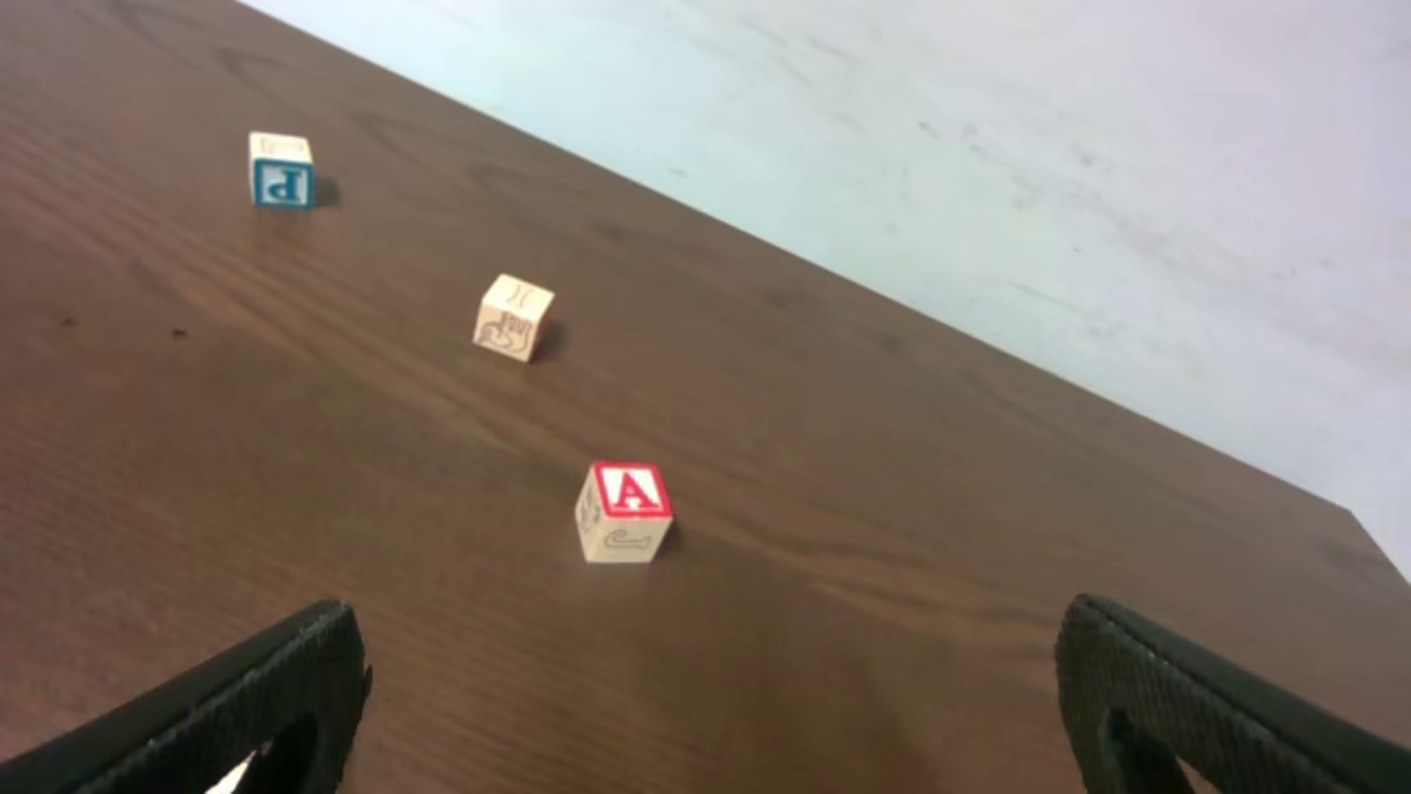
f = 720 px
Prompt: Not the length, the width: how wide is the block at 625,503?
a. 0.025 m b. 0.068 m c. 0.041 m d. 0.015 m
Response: c

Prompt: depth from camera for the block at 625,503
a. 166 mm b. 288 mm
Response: b

